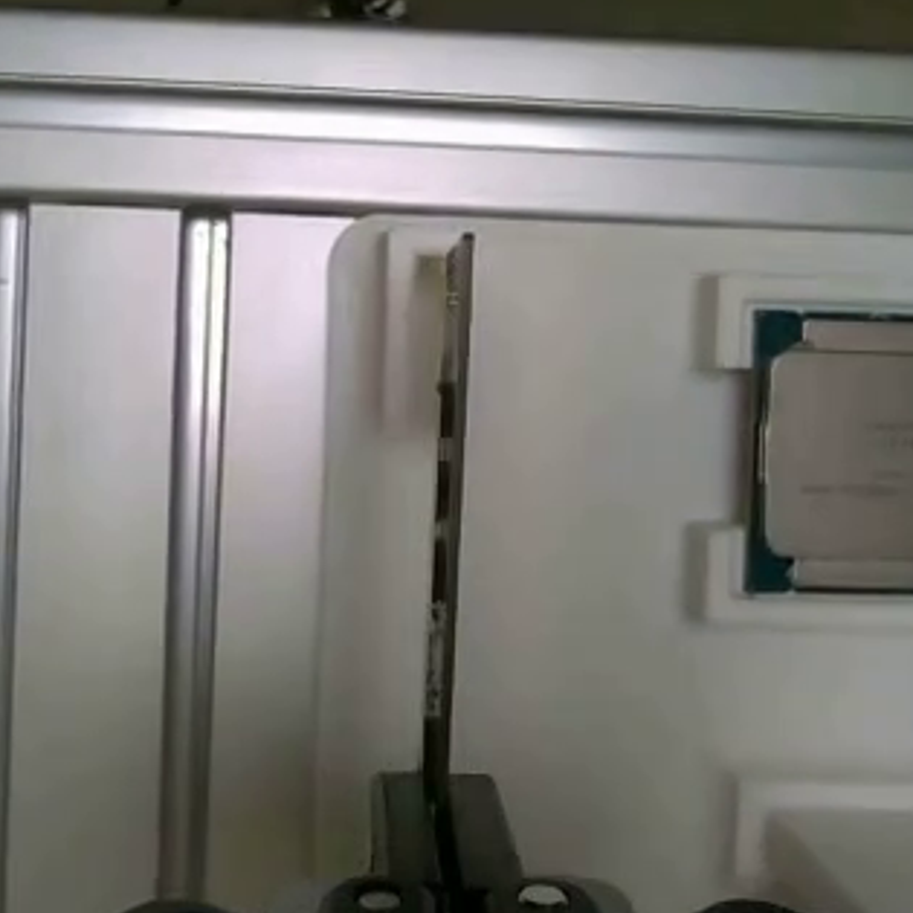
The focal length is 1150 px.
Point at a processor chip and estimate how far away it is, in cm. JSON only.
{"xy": [870, 404], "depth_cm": 20.6}
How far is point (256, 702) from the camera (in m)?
0.224
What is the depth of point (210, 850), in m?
0.224
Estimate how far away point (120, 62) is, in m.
0.223
